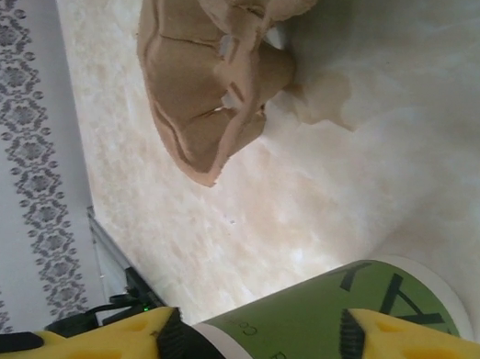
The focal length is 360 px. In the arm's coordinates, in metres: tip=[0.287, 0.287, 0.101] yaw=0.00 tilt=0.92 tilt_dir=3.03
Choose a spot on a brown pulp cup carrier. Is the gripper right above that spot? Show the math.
Brown pulp cup carrier: at (211, 67)
Spot straight below the gripper: (441, 228)
Error right in the image ≈ -0.155 m
Error up in the image ≈ 0.059 m
Image right, in the arm's axes = (cos(yaw), sin(yaw)) = (cos(0.00), sin(0.00)) = (1.000, 0.000)
Image up, in the arm's axes = (-sin(yaw), cos(yaw)) = (0.000, 1.000)
Move = error right * image right + error up * image up = -0.155 * (1.000, 0.000) + 0.059 * (0.000, 1.000) = (-0.155, 0.059) m
Goal = tip + move = (0.287, 0.287) + (-0.155, 0.059) = (0.132, 0.346) m
Length of the move = sqrt((-0.155)^2 + 0.059^2) = 0.166 m
Lined up (within 0.02 m)? 0.166 >= 0.02, so no
